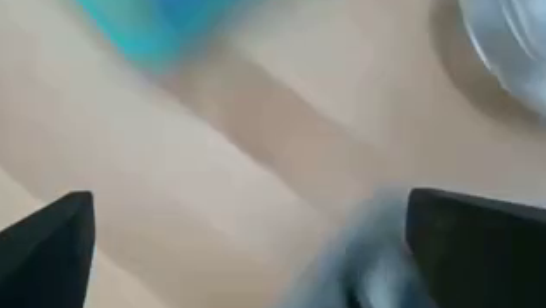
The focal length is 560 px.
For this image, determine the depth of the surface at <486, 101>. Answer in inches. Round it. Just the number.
13
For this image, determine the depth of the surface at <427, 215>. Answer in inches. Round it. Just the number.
4
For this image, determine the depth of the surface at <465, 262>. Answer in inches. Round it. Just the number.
4
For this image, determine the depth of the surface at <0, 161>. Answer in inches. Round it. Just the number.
12
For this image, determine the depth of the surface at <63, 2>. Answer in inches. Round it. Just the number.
13
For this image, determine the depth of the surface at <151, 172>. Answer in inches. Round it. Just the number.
12
